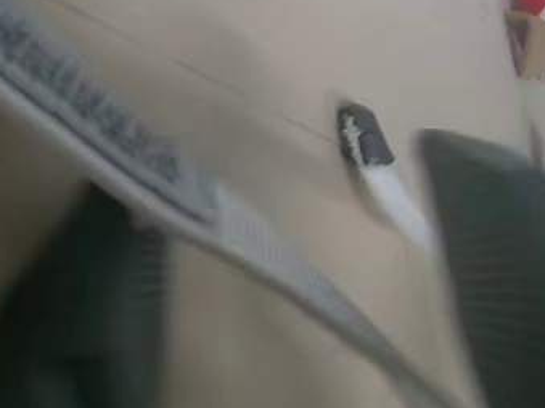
Comparing point [483, 391] and point [542, 69], the more distant object is point [542, 69].
Point [266, 363] appears at a camera distance of 108 millimeters.
Looking at point [174, 29] and point [368, 175], what sits nearer the lens is point [174, 29].
Seen from the camera, point [323, 177] lies at a depth of 151 millimeters.
The camera sees point [364, 206] at a depth of 167 millimeters.
Measured point to point, point [266, 363] and point [542, 69] are 435 millimeters apart.
